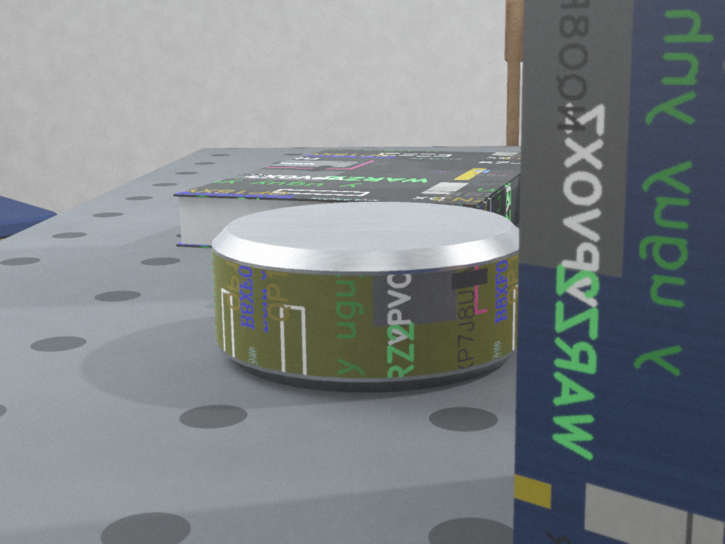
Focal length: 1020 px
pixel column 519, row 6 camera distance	2.17 m
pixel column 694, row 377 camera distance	0.13 m
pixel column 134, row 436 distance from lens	0.22 m
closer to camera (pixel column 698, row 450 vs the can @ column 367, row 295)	Pixel column 698, row 450
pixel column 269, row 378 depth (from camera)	0.26 m
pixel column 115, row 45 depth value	3.94 m
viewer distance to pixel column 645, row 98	0.13 m
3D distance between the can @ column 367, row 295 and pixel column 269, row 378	0.04 m
